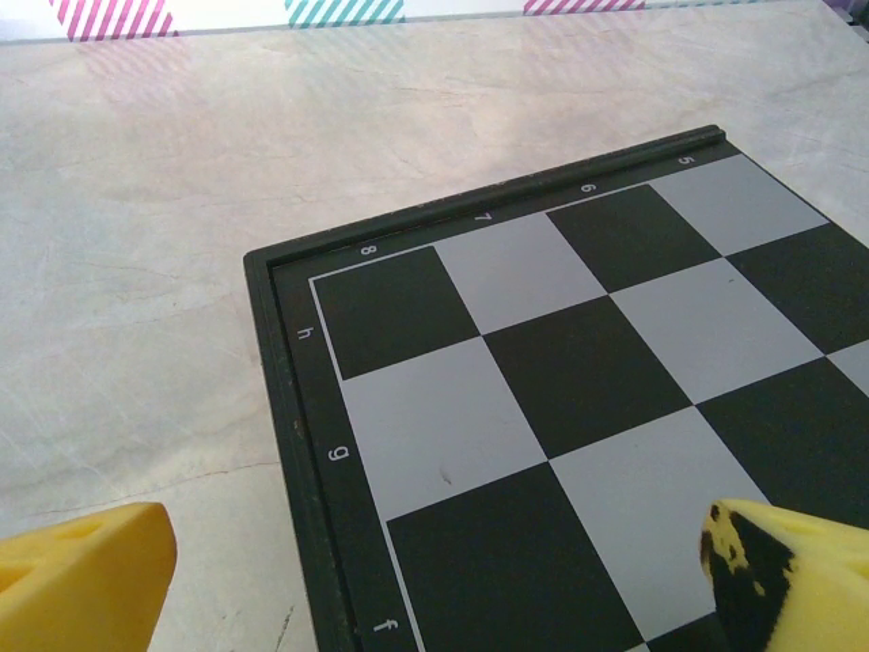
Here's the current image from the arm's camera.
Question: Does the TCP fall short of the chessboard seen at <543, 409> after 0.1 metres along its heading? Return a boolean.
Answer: False

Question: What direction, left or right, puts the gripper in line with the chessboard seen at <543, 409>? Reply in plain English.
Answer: To line up with the chessboard seen at <543, 409>, the gripper must shift right.

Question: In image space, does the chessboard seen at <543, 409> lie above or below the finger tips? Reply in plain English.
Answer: The chessboard seen at <543, 409> appears above the finger tips in the shot.

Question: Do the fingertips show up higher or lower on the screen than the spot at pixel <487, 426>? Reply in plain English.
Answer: The fingertips are lower in the picture.

